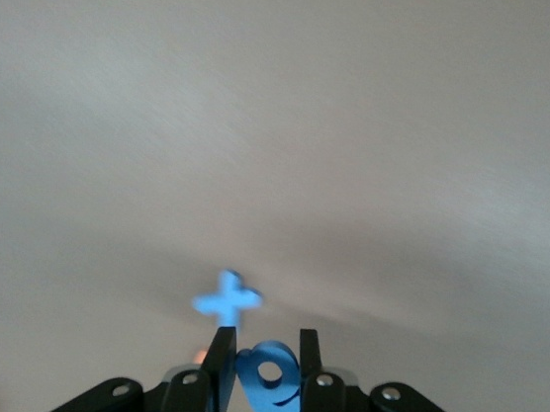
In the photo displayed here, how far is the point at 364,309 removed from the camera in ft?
0.761

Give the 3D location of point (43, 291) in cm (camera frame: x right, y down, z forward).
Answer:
(-14.4, 5.4, 24.2)

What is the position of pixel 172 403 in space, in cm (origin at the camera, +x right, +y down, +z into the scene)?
(-2.8, 5.4, 10.4)

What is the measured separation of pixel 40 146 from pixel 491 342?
0.987ft

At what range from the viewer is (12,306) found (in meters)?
0.243

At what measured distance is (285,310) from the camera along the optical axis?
9.23 inches

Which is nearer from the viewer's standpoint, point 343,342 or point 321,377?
point 321,377

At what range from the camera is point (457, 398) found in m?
0.233

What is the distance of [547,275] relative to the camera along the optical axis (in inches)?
8.85

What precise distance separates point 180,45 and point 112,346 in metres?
0.188

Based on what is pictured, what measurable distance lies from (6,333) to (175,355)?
10.8 centimetres

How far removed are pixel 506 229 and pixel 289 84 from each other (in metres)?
0.157

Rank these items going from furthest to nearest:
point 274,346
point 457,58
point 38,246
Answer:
point 38,246, point 457,58, point 274,346

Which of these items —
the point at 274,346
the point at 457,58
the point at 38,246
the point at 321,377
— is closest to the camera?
the point at 321,377

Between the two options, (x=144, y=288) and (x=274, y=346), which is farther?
(x=144, y=288)

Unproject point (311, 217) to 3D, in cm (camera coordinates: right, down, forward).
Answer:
(2.2, 0.7, 23.0)

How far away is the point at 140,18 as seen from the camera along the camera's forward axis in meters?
0.227

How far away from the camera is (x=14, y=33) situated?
9.09 inches

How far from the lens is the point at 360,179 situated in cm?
22.7

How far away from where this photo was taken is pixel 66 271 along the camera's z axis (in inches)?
9.45

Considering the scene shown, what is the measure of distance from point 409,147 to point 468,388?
15.6 centimetres

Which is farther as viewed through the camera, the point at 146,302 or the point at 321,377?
the point at 146,302

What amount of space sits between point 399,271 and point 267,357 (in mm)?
111
